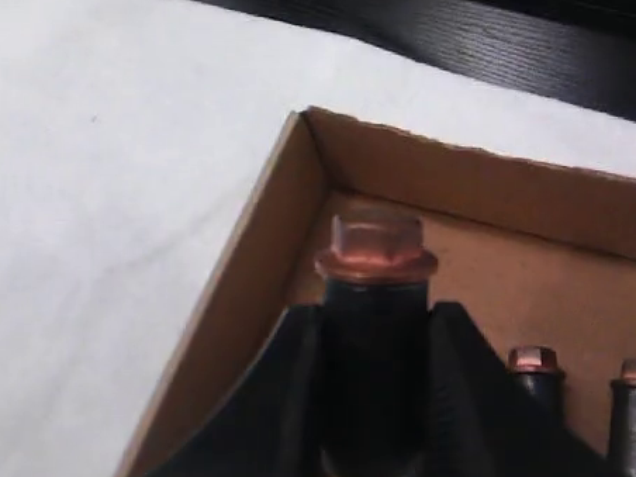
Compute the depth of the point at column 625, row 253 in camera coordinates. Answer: 26.4 cm
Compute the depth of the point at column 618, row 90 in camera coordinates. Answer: 31.0 cm
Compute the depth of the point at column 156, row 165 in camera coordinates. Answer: 32.8 cm
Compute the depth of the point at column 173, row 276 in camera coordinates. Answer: 29.8 cm
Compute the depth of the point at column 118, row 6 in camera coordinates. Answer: 39.4 cm
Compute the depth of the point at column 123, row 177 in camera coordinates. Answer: 32.6 cm
